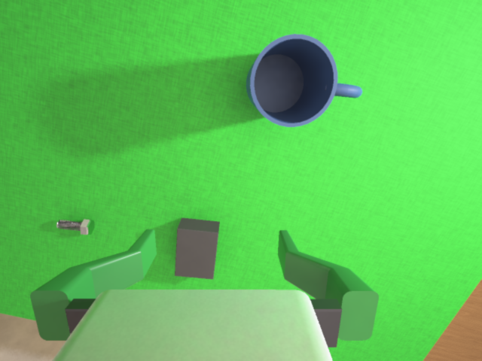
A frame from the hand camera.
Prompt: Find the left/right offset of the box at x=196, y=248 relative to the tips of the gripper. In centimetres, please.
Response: Left: 3.9 cm.

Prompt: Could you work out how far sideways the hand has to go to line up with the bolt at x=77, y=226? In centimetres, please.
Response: Left: 19.1 cm.

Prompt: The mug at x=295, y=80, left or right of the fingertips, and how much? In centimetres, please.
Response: Right: 7.6 cm.

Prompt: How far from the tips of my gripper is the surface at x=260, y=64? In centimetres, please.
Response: 21.8 cm.

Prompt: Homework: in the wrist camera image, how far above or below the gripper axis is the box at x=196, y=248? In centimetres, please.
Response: Down: 10.1 cm.

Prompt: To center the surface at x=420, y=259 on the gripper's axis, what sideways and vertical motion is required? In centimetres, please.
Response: Right: 26.9 cm and down: 13.9 cm.

